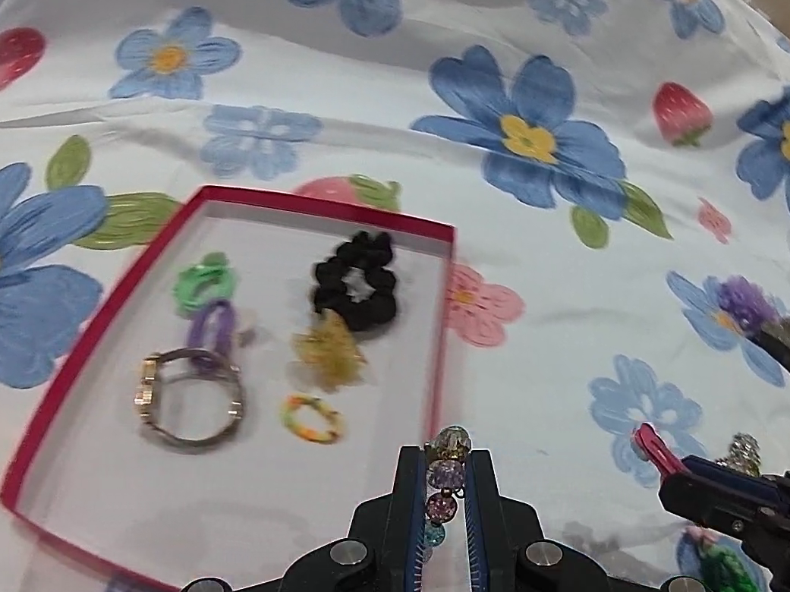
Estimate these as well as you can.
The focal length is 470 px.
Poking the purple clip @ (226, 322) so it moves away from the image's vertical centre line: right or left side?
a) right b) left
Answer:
a
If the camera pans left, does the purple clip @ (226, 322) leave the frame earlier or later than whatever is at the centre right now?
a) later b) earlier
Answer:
a
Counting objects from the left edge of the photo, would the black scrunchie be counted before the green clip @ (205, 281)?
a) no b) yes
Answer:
a
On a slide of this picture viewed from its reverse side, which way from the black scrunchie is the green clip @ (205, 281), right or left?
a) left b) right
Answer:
b
